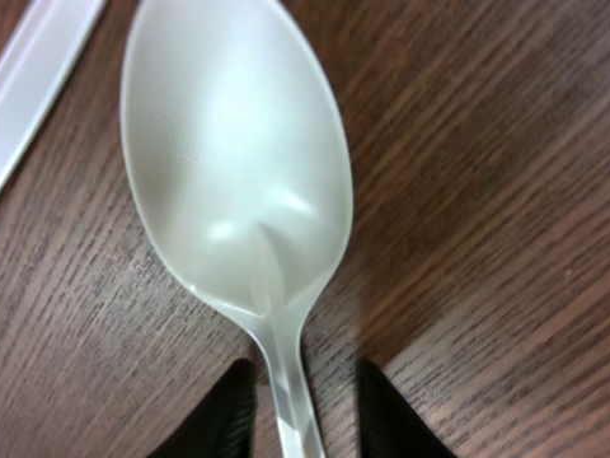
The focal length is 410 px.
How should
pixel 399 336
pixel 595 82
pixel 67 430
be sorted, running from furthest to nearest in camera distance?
pixel 67 430 > pixel 399 336 > pixel 595 82

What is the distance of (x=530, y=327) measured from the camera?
8.6 cm

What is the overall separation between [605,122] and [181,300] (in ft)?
0.30

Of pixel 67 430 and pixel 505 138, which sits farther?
pixel 67 430

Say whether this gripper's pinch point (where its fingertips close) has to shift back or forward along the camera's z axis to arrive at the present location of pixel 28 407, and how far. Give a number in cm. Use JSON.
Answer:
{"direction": "forward", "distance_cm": 2.0}

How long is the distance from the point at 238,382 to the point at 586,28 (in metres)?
0.09

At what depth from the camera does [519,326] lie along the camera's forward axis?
0.09 metres

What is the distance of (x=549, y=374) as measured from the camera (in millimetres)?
90

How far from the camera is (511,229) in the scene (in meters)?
0.08

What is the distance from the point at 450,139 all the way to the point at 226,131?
0.04 m

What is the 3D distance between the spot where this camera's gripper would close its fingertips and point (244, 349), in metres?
0.02

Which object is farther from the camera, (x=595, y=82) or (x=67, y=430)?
(x=67, y=430)

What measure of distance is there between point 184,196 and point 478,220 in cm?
5.8

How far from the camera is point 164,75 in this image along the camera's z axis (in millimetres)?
74

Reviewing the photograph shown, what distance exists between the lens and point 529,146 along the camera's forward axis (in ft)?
0.24

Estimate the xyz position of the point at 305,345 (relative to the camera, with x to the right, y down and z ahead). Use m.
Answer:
(0.000, 0.027, 0.095)

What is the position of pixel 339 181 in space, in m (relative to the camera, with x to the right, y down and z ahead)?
(0.007, -0.009, 0.079)

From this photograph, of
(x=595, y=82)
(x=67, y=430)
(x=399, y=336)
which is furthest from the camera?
(x=67, y=430)

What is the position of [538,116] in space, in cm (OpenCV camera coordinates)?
(4.1, -2.0, 7.2)

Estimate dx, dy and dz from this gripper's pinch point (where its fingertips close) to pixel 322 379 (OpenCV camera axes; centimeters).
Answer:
(0.4, 0.1, 0.3)

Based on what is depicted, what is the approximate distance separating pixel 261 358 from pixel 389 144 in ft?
0.19

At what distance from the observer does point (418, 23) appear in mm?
69

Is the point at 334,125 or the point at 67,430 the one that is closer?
the point at 334,125

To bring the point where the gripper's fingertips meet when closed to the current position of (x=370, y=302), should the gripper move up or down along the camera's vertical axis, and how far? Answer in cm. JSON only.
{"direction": "up", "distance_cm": 1.9}

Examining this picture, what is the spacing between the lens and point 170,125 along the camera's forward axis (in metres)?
0.08

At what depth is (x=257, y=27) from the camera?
0.07 meters
